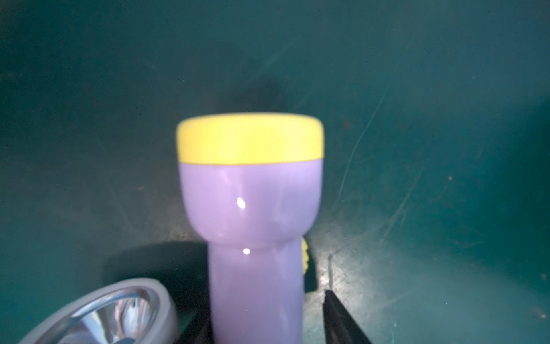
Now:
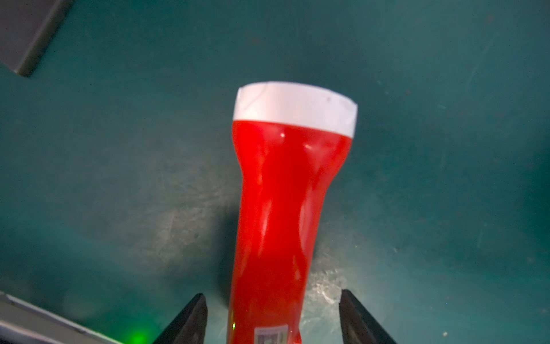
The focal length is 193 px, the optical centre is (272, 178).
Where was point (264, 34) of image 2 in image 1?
[87, 207]
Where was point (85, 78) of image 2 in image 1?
out of view
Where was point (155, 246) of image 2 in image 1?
out of view
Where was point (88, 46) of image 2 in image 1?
out of view
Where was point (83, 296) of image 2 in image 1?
out of view
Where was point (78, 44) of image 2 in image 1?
out of view
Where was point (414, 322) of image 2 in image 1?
out of view
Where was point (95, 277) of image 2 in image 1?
out of view
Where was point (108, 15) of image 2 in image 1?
out of view
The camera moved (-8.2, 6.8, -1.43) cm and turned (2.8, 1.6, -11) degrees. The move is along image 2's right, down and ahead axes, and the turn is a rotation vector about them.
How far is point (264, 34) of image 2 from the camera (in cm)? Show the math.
Same point in image 1: (87, 207)
Lens distortion: small, but non-square pixels can throw off triangulation
Estimated depth: about 9.7 cm
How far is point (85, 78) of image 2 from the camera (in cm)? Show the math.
Same point in image 1: out of view, so can't triangulate
Estimated depth: about 9.4 cm
